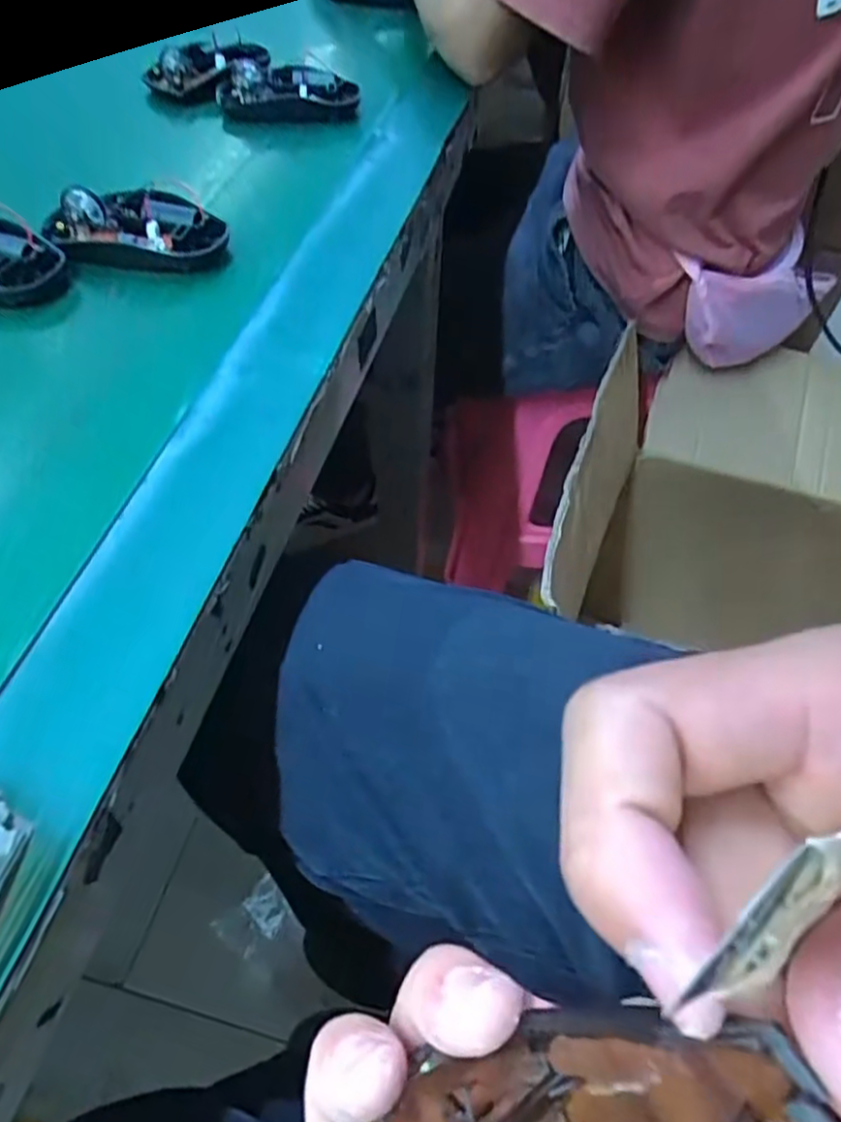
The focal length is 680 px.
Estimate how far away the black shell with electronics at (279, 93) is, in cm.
49.6
